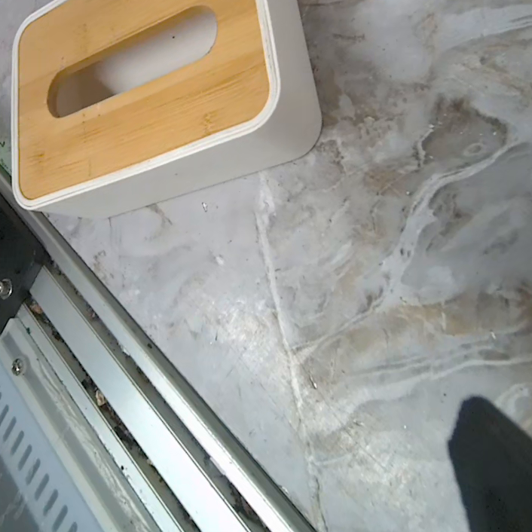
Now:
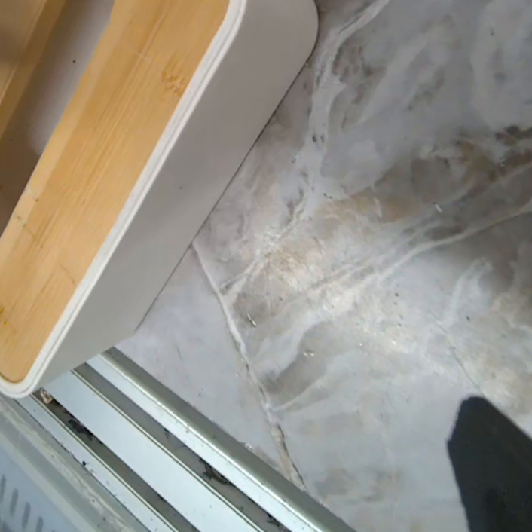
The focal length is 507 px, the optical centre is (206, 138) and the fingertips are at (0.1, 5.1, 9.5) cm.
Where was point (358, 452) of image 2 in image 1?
[383, 518]
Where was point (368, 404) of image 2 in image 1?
[401, 479]
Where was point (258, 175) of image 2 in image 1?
[347, 266]
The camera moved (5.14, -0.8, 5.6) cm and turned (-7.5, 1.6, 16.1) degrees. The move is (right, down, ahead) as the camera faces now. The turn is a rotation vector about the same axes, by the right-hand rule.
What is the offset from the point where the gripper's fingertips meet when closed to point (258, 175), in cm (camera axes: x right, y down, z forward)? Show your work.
Same point in image 1: (347, 266)
Lens distortion: small
Without the rotation = (347, 266) rotated by (7.5, -1.6, -16.1) degrees = (350, 157)
Disparity in x = 350 − 258 = 92 px
Pixels from centre = 350 − 206 = 144 px
Depth = (focal length × move right − pixels from centre × move ahead) ÷ disparity = (507 × 5.14 − 144 × 5.6) ÷ 92 = (2605.98 − 806.4) ÷ 92 = 1799.58 ÷ 92 = 19.6 cm
Right of the camera = (x − centre x) × depth ÷ focal length = (258 − 206) × 19.6 ÷ 507 = 2.0 cm
Down from the camera = (y − centre y) × depth ÷ focal length = (175 − 138) × 19.6 ÷ 507 = 1.4 cm
Offset = (right, down, depth) − fingertips = (2.0, 1.4, 19.6) − (0.1, 5.1, 9.5) = (1.9, -3.7, 10.1) cm
Would the fingertips close on that exact spot? no
